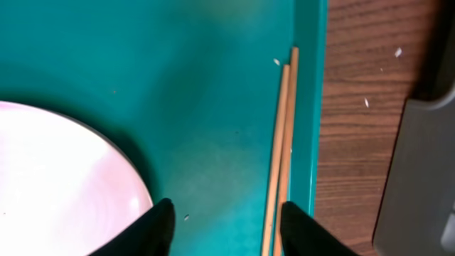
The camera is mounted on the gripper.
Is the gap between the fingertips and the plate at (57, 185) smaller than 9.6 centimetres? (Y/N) N
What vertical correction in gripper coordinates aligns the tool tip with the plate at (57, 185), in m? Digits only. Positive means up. -0.047
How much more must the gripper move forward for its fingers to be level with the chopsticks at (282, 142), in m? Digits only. 0.089
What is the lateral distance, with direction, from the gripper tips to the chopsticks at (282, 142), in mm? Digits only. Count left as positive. -44
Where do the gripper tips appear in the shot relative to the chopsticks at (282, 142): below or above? below
